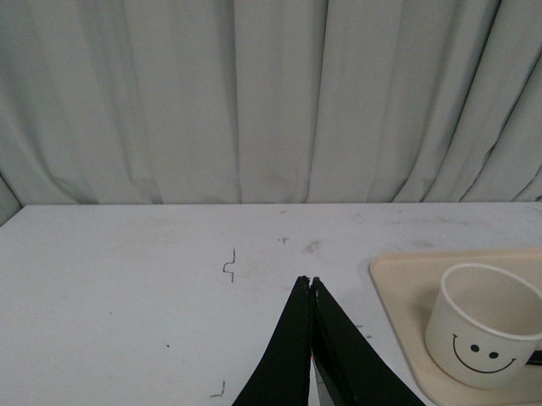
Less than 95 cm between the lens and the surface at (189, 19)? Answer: yes
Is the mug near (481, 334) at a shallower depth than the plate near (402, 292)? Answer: yes
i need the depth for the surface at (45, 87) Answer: Roughly 48.2 cm.
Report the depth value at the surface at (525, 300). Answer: It's 32.2 cm away.
